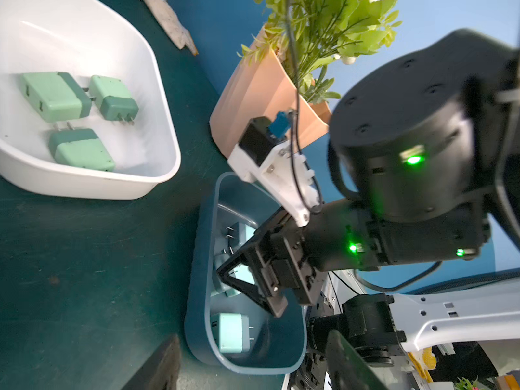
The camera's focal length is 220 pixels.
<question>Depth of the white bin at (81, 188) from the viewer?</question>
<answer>19.9 cm</answer>
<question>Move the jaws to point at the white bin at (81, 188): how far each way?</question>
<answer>Left 15.8 cm; up 1.1 cm</answer>
